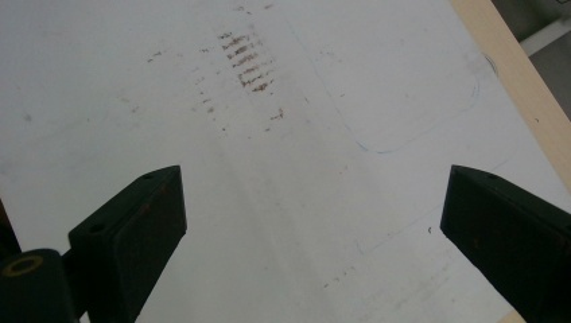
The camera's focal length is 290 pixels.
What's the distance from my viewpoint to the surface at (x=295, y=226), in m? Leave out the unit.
0.271
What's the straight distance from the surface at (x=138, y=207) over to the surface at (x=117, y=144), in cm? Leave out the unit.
22.4
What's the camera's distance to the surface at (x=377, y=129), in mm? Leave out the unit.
305
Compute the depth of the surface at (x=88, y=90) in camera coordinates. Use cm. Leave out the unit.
26.5
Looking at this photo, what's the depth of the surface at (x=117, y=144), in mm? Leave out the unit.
260
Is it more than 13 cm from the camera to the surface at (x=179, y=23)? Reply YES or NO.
YES
